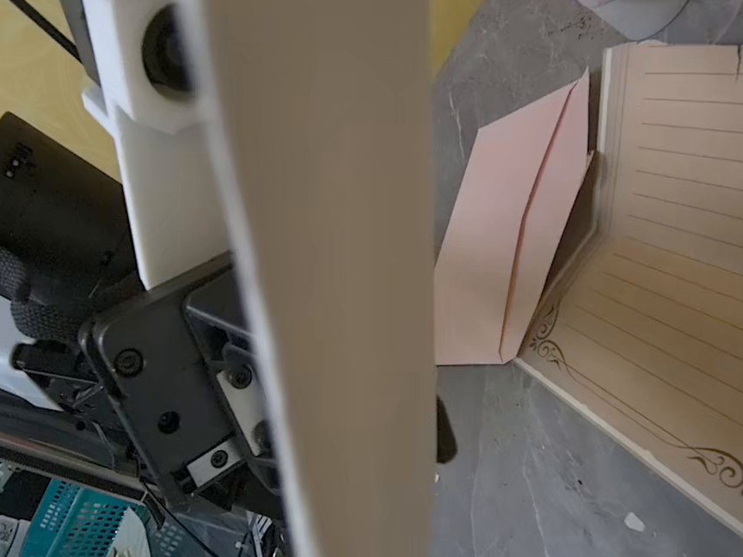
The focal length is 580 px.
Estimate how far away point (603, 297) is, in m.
0.34
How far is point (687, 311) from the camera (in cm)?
29.6
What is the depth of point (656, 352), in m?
0.30
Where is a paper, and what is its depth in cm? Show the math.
Pixel: (526, 168)
Edges: (464, 363), (549, 95)
Apparent size = sqrt((549 - 464)^2 + (363 - 95)^2) = 281 px
Physical size: about 21.5 cm
Depth = focal length * physical size / apparent size = 580 * 21.5 / 281 = 44.4 cm
